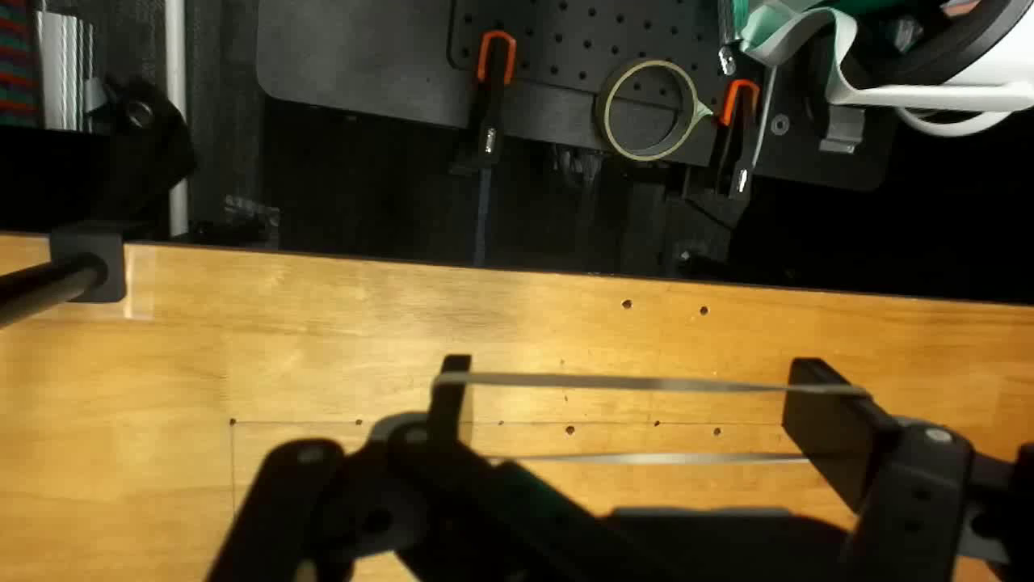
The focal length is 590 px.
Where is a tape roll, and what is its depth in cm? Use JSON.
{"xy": [691, 111], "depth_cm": 53.4}
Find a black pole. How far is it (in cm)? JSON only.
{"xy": [48, 284], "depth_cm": 40.0}
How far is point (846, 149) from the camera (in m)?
0.586
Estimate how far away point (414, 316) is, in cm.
52.4
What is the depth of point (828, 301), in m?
0.613
